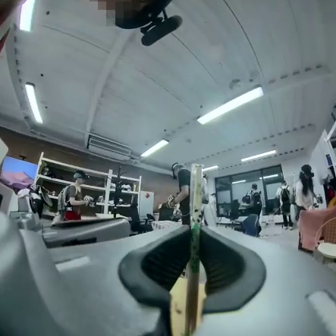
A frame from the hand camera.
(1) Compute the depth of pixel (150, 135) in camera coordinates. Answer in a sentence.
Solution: Pixel (150, 135) appears at a camera distance of 316.0 centimetres.
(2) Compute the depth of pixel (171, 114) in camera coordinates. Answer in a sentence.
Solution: Pixel (171, 114) appears at a camera distance of 232.3 centimetres.
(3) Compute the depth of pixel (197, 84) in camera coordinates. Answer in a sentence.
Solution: Pixel (197, 84) appears at a camera distance of 158.6 centimetres.
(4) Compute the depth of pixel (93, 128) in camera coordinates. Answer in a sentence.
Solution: Pixel (93, 128) appears at a camera distance of 290.4 centimetres.
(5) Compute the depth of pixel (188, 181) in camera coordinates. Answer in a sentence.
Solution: Pixel (188, 181) appears at a camera distance of 133.4 centimetres.
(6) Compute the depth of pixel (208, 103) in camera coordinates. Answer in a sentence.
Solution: Pixel (208, 103) appears at a camera distance of 192.0 centimetres.
